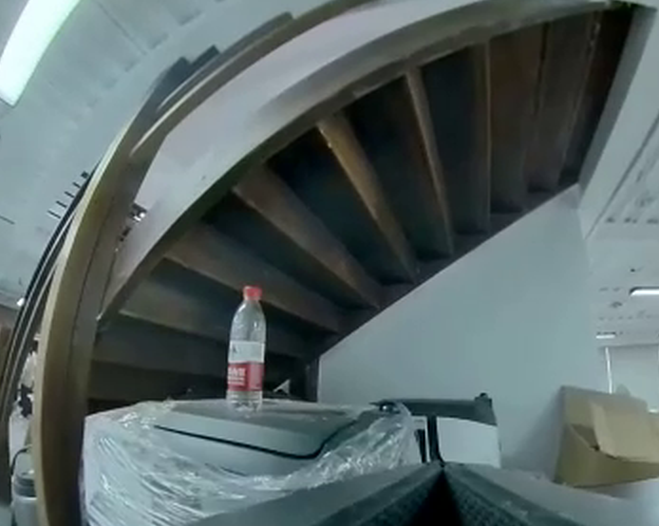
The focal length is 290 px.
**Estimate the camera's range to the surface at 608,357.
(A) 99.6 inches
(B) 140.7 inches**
(B)

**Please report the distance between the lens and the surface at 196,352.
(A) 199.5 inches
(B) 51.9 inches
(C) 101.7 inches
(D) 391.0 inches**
(B)

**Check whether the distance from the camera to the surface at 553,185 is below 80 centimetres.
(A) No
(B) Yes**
(A)

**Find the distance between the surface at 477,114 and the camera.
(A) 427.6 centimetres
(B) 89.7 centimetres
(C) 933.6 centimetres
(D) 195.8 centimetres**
(B)

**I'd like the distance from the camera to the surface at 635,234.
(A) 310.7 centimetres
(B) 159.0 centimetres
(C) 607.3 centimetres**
(B)

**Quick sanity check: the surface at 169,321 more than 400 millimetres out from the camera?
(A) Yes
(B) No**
(A)

